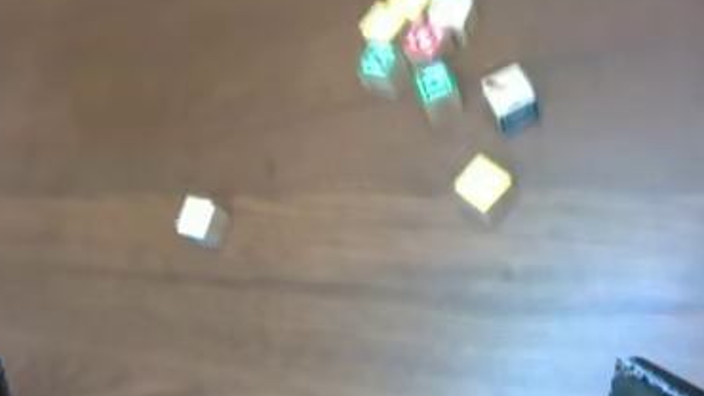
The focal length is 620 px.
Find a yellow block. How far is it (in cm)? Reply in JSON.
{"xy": [486, 181], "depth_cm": 42.9}
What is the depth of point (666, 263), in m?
0.39
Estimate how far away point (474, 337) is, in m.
0.42
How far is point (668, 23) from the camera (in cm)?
44.9
